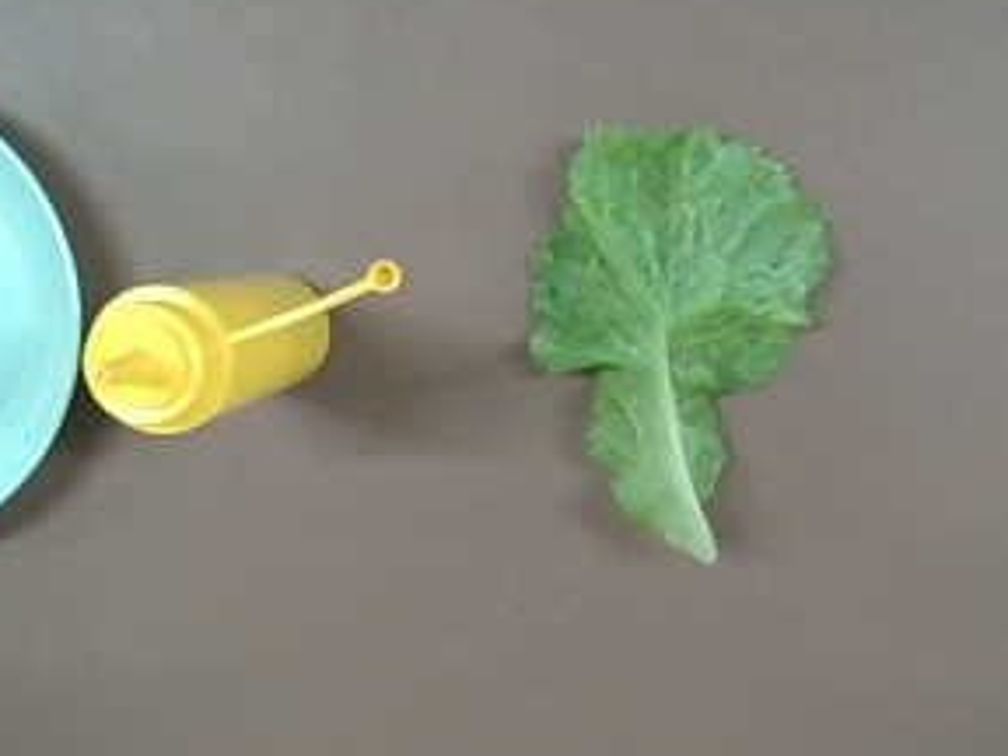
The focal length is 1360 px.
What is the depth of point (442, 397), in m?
0.567
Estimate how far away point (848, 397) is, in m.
0.561
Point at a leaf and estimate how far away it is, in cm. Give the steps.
Pixel: (687, 257)
Edges: (600, 465), (732, 141)
Span in the image = sqrt((732 - 600)**2 + (465 - 141)**2) = 350 px
Actual span ~ 14.0 cm
Depth = focal length * actual span / span in the image = 1360 * 14.0 / 350 = 54.4 cm
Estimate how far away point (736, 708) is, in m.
0.579
